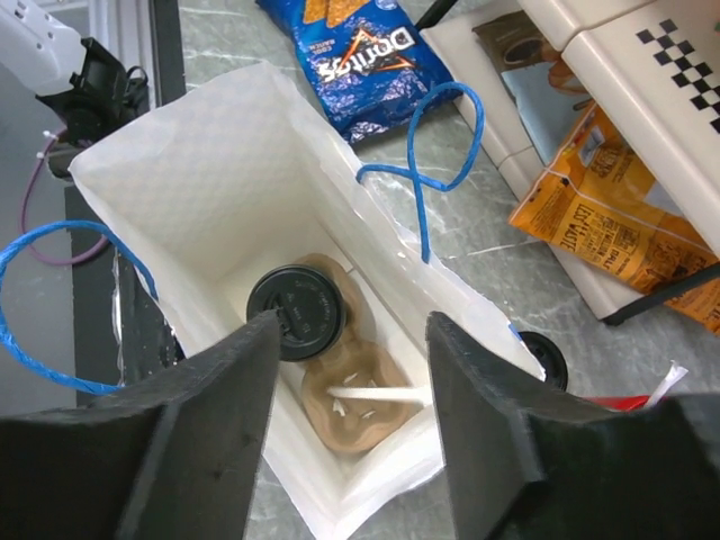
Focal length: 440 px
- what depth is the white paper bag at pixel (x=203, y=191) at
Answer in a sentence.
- I'd estimate 35.8 centimetres.
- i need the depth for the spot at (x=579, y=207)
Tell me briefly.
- Looks like 51.7 centimetres.
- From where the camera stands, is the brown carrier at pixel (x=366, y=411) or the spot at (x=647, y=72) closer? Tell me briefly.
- the spot at (x=647, y=72)
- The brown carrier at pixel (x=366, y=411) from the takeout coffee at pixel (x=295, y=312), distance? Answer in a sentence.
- It comes to 16.3 centimetres.
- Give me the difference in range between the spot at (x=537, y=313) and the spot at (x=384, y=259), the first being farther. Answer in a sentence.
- That's about 18.4 centimetres.
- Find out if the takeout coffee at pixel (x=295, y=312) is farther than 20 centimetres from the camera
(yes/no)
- yes
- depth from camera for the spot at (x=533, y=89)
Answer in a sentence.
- I'd say 57.2 centimetres.
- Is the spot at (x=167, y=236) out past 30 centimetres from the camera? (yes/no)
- yes
